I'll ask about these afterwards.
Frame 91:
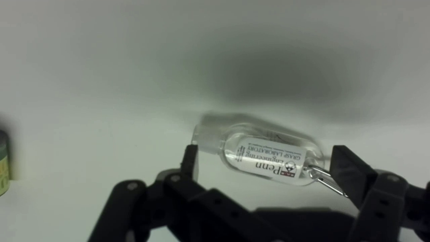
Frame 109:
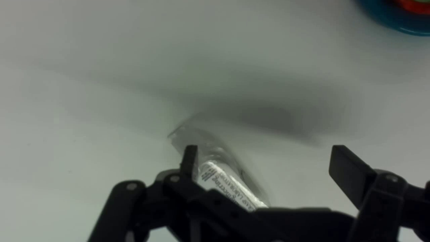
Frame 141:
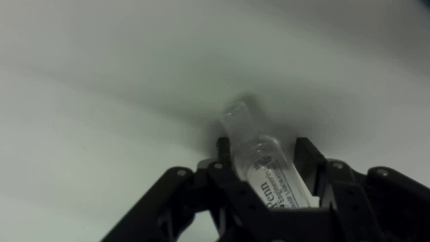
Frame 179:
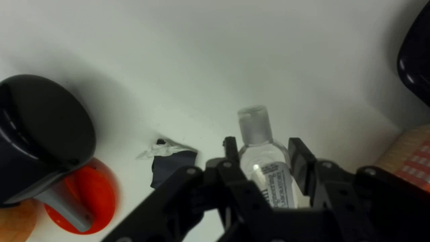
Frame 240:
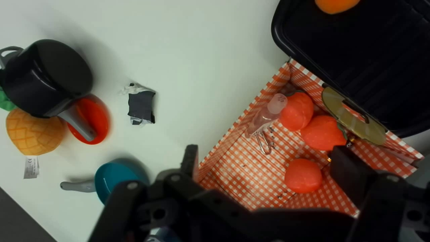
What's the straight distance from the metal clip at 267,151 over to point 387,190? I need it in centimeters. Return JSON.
{"value_cm": 31.2}
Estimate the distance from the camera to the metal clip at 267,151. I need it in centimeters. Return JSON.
{"value_cm": 41.1}
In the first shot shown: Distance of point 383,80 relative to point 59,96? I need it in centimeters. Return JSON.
{"value_cm": 25.8}
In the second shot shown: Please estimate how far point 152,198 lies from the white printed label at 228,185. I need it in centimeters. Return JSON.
{"value_cm": 8.0}
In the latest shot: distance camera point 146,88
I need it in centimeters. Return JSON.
{"value_cm": 44.2}
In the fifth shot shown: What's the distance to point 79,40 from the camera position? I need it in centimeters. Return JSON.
{"value_cm": 45.4}
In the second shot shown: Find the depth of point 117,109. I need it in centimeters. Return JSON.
{"value_cm": 18.5}
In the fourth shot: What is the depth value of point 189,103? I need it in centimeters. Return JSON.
{"value_cm": 28.8}
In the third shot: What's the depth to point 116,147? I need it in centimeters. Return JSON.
{"value_cm": 17.5}
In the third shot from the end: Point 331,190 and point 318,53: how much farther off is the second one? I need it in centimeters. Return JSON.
{"value_cm": 6.4}
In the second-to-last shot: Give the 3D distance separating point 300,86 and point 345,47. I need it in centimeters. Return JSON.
{"value_cm": 5.9}
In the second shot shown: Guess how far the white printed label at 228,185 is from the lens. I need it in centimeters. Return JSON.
{"value_cm": 18.0}
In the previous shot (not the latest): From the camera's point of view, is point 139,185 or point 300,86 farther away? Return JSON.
{"value": "point 139,185"}
